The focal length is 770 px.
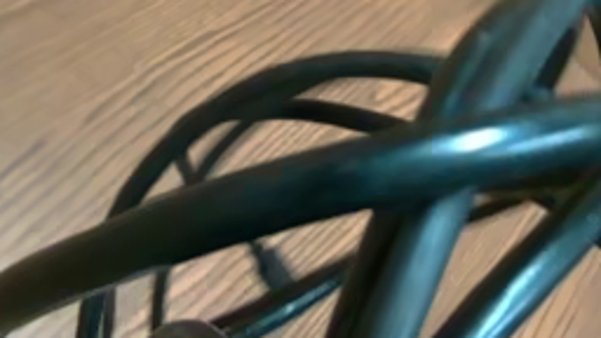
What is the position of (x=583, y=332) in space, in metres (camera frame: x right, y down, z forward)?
(0.224, 0.129, 0.604)

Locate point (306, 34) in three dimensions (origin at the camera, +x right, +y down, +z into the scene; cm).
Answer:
(0.5, -11.0, 62.9)

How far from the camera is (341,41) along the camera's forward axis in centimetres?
64.5

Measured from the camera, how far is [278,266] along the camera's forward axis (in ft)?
1.633

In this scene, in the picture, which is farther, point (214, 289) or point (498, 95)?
point (214, 289)

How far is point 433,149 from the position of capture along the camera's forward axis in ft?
0.219

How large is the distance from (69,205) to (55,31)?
13.2cm

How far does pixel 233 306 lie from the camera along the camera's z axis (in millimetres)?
481

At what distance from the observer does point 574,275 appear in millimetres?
631

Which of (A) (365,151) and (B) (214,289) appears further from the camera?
(B) (214,289)

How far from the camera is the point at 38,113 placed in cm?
48.6

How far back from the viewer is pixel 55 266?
3.27 inches

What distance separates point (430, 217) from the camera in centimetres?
6.9

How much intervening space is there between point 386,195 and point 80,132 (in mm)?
453

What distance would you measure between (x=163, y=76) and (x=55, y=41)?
3.03 inches

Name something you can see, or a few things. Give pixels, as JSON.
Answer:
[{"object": "cables", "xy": [388, 313]}]

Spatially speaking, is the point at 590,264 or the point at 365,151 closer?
the point at 365,151

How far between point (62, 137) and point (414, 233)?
0.449 m
